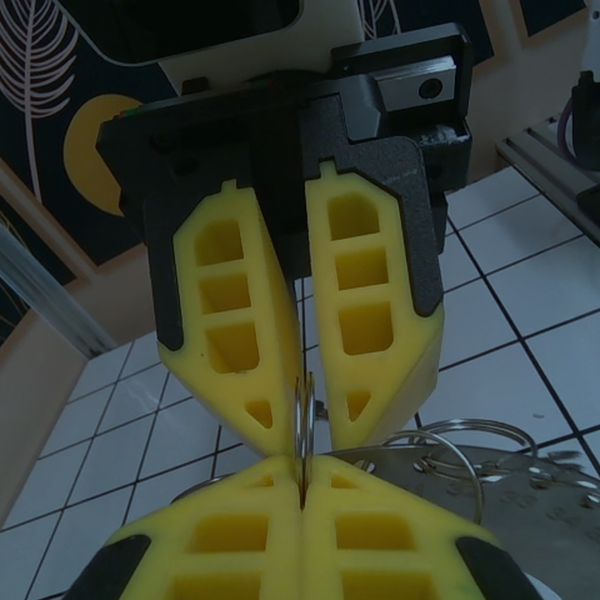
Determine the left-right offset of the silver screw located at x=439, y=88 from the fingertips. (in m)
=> right 0.036 m
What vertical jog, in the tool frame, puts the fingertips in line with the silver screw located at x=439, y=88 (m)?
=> up 0.065 m
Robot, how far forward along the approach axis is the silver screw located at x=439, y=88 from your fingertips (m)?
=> 0.075 m
